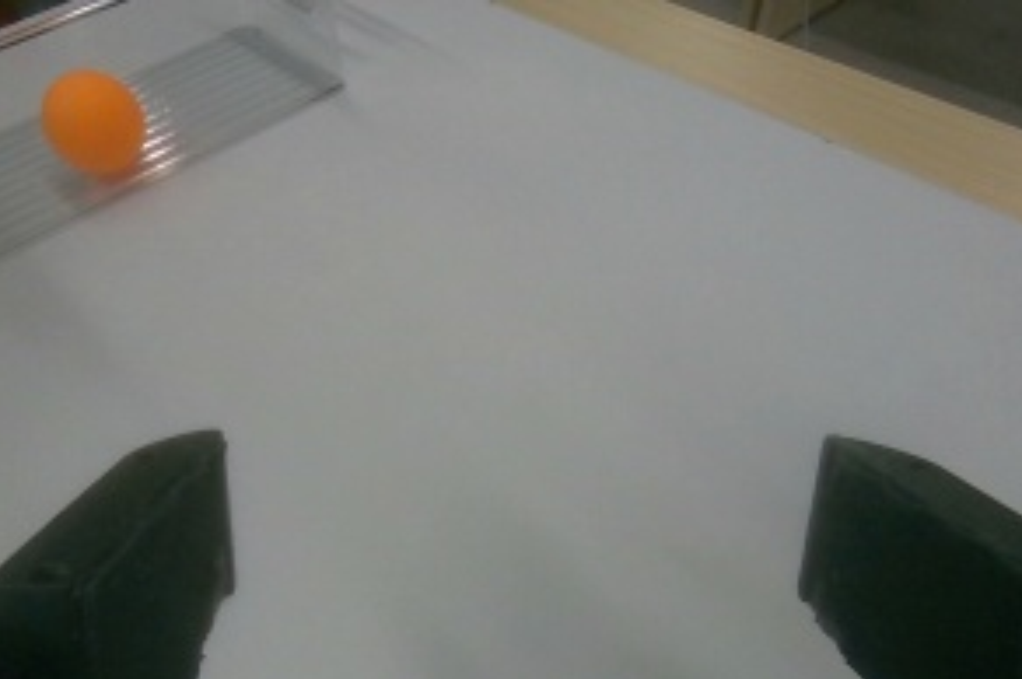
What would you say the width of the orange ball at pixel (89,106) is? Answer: about 3.8 centimeters
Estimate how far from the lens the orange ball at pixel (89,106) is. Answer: about 30.8 centimeters
